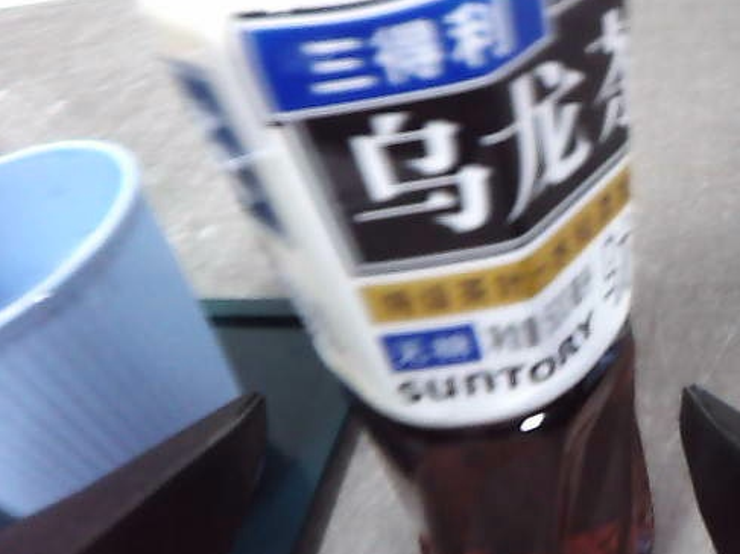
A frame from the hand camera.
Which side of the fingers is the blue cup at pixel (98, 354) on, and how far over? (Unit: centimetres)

left by 8.5 cm

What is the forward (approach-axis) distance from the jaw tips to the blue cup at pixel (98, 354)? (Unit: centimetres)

3.2 cm

